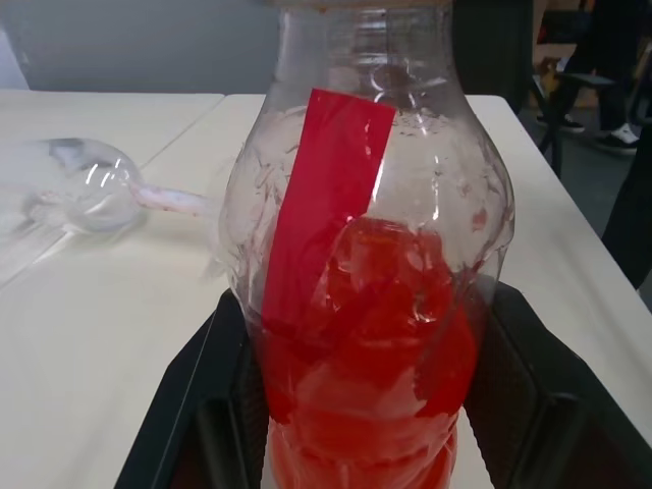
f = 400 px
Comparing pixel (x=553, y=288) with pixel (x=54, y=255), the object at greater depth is pixel (x=54, y=255).
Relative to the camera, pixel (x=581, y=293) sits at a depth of 0.237 m.
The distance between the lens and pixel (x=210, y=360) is 0.064 m.
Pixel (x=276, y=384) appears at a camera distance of 0.069 m.
